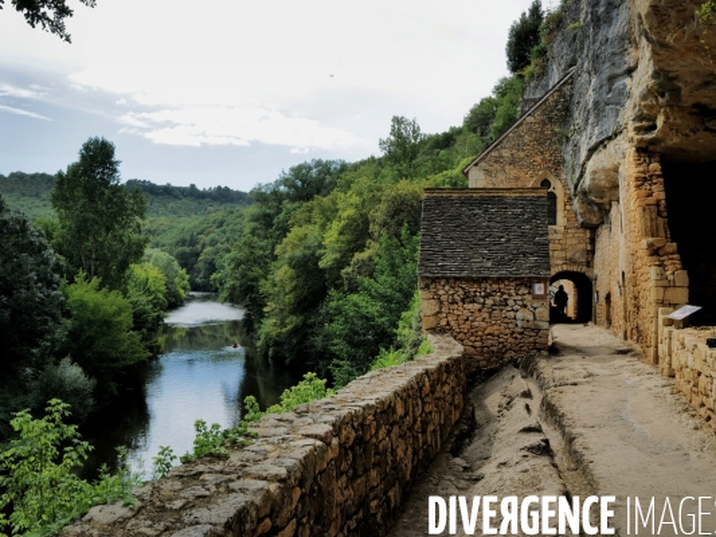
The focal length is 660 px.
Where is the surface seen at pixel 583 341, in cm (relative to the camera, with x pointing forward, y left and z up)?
(1553, -532, -173)

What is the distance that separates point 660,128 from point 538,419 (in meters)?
5.50

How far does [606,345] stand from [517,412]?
5.92 meters

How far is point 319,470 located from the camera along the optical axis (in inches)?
162

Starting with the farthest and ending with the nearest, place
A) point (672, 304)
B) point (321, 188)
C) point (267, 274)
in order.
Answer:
point (321, 188), point (267, 274), point (672, 304)

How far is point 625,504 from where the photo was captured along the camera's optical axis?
502 centimetres

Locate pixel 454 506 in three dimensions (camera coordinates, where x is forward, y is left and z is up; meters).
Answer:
(6.04, -0.88, -2.18)

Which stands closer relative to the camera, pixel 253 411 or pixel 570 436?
pixel 253 411

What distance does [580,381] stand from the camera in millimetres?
9864

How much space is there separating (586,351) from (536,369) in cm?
262

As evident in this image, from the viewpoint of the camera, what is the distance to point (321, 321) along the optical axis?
29.8 m

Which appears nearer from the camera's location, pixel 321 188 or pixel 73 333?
pixel 73 333

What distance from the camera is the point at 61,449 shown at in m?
20.3

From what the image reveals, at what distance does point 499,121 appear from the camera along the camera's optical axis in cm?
3308

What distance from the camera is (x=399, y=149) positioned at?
4903 centimetres

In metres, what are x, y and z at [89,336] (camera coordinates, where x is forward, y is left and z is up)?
(28.20, 11.28, -2.85)

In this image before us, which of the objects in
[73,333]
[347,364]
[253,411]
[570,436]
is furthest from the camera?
[73,333]

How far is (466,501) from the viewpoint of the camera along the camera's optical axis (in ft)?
20.4

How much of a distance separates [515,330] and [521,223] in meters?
2.58

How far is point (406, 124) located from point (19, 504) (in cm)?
4399

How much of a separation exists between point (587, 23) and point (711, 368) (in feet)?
42.1

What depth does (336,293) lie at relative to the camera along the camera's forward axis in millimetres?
26906

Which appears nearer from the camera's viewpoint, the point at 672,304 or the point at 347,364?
the point at 672,304
